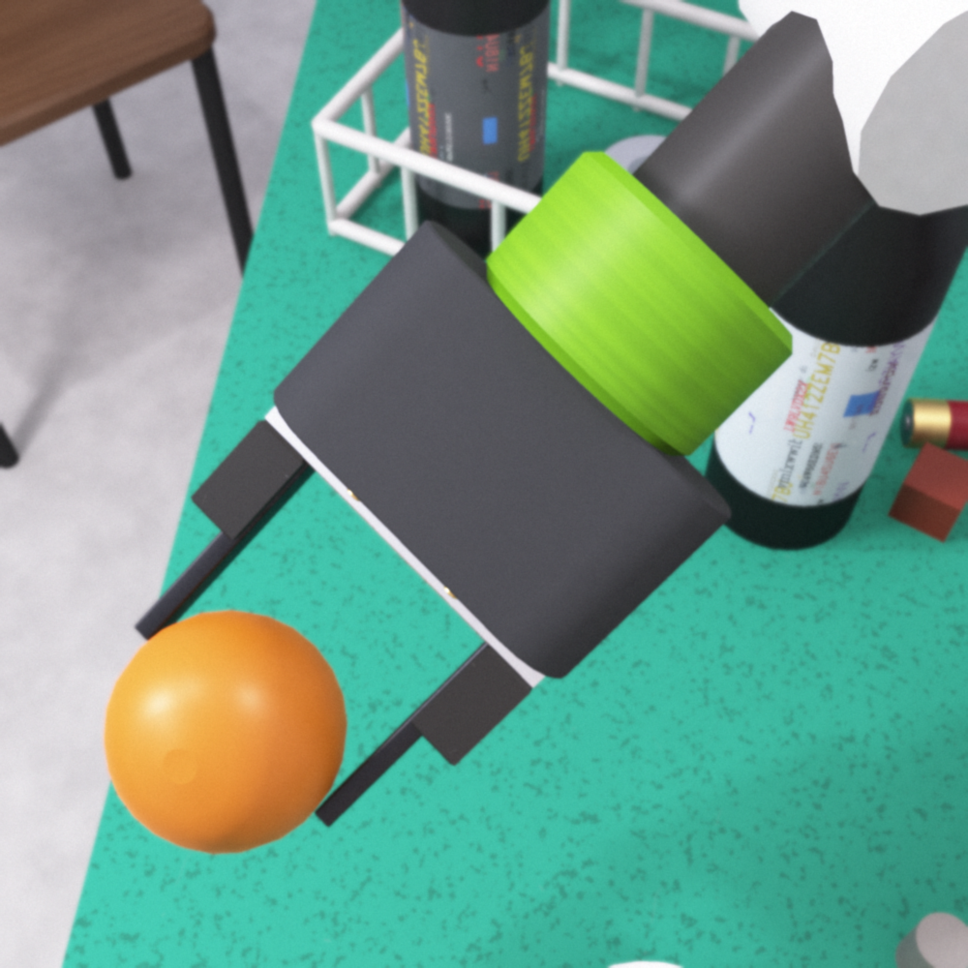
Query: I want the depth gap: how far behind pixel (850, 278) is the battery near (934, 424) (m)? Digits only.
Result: 0.165
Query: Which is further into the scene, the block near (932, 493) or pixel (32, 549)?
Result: pixel (32, 549)
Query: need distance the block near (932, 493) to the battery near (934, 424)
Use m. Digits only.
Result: 0.048
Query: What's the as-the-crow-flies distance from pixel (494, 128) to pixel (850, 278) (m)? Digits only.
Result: 0.254
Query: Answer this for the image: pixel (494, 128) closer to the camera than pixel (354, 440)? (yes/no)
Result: No.
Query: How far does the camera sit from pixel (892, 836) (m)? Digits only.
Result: 0.519
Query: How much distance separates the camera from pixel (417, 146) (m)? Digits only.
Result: 0.671
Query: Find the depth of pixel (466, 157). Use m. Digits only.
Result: 0.654
